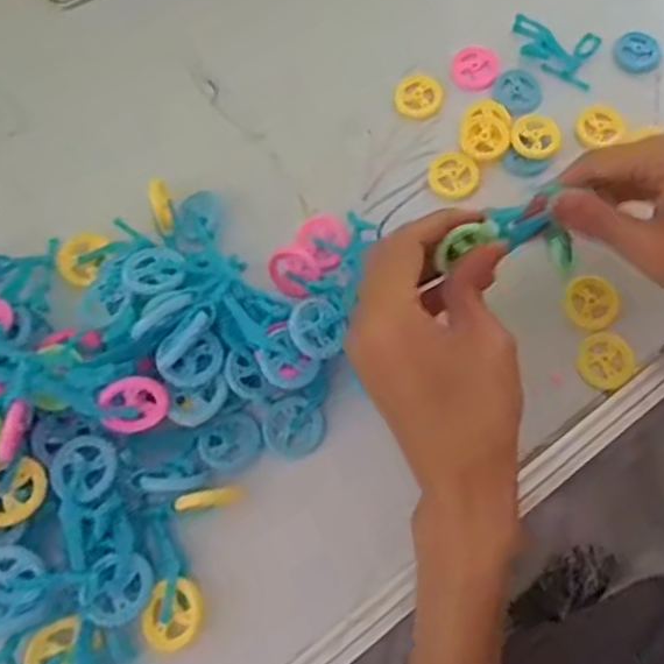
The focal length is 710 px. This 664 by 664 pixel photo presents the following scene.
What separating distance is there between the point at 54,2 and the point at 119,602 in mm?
367

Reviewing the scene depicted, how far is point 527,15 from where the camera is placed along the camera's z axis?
1.393 ft

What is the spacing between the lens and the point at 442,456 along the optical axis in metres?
0.289

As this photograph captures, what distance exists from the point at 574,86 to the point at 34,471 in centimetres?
35.5

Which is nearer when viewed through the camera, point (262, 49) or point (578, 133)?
point (578, 133)

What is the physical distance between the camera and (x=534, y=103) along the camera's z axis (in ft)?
1.324

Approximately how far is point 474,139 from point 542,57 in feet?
0.248

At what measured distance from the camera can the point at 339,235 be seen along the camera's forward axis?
399mm

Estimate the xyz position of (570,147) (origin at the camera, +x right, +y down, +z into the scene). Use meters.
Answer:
(0.143, -0.111, 0.395)

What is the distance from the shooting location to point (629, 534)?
0.477m

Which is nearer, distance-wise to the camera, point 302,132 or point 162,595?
point 162,595

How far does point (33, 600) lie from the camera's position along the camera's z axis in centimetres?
36.5

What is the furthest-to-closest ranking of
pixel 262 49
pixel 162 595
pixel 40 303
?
pixel 262 49, pixel 40 303, pixel 162 595

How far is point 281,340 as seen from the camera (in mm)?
354

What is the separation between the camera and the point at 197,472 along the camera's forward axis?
0.376m

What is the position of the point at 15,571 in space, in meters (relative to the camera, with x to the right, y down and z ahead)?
(-0.132, 0.099, 0.362)

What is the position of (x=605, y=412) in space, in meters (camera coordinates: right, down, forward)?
(0.144, 0.042, 0.362)

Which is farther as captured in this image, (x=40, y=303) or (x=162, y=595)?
(x=40, y=303)

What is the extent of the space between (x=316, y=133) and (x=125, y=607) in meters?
0.260

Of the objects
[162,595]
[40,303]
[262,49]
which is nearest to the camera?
[162,595]

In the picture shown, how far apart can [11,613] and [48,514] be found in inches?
1.71

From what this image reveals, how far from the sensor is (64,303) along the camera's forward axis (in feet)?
1.346

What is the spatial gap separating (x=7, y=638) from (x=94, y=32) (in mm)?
343
